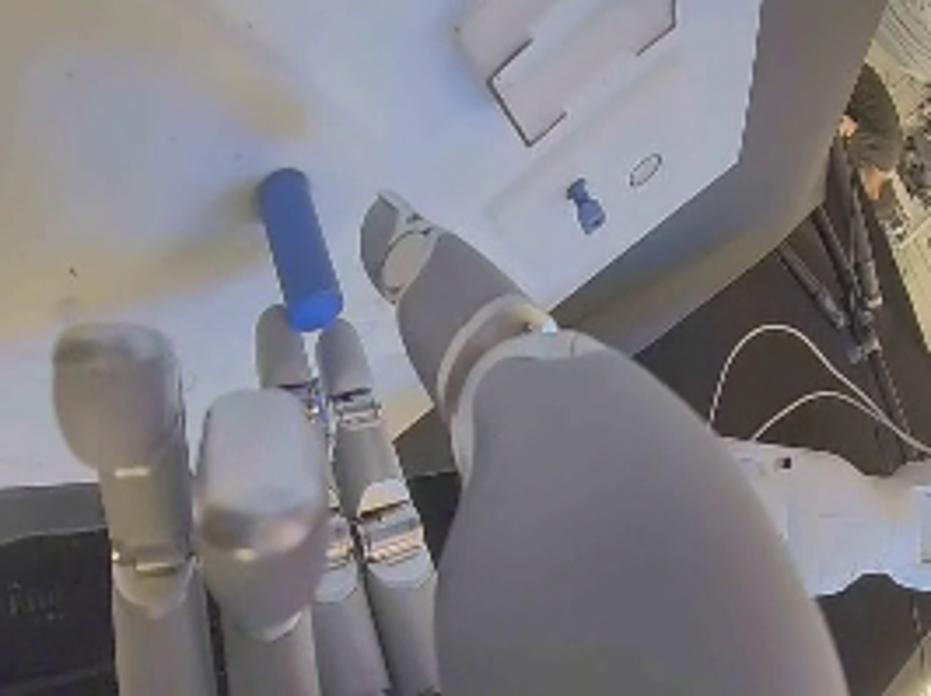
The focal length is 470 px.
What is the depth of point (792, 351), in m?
0.65
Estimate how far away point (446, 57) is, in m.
0.14
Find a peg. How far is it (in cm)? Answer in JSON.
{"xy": [299, 246], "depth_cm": 12.4}
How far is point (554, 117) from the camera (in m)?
0.15
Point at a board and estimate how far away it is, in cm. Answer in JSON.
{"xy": [113, 110], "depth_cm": 8.8}
